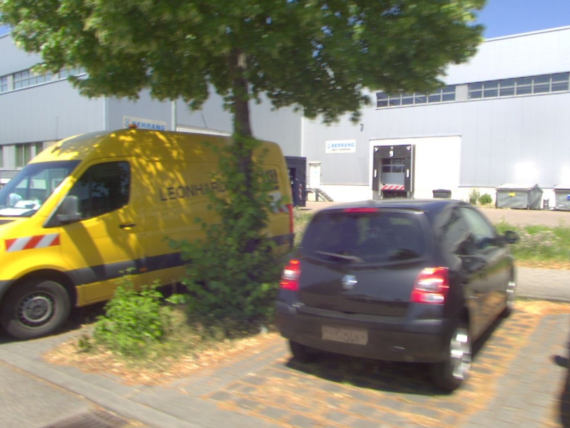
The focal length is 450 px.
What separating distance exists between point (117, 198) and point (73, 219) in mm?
973

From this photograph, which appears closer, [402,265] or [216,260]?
[402,265]

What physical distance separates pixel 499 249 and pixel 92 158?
17.2 ft

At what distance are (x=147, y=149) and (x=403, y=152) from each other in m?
29.3

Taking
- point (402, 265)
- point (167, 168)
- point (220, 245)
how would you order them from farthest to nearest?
1. point (167, 168)
2. point (220, 245)
3. point (402, 265)

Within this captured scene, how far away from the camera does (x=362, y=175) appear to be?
3717 centimetres

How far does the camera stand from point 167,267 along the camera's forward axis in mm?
6946

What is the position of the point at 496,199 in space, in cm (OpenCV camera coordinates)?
(1469, -99, 3024)

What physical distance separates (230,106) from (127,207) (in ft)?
6.83

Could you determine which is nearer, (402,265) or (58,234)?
(402,265)

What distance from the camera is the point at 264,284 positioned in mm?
5369

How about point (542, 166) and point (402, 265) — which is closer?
point (402, 265)

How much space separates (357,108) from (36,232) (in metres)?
4.25

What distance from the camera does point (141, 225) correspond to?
22.0 feet

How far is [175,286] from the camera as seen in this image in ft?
27.5

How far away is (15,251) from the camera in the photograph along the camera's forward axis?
576 cm

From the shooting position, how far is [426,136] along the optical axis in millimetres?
33370

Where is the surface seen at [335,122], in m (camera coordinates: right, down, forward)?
(0.64, -1.10, 5.64)

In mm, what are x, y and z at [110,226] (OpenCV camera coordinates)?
(-2315, 161, 6355)

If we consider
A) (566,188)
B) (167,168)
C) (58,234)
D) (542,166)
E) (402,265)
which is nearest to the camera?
(402,265)

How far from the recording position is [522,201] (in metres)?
25.6

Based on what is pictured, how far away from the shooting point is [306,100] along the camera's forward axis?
18.0 feet

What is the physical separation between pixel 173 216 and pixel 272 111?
2.15 meters
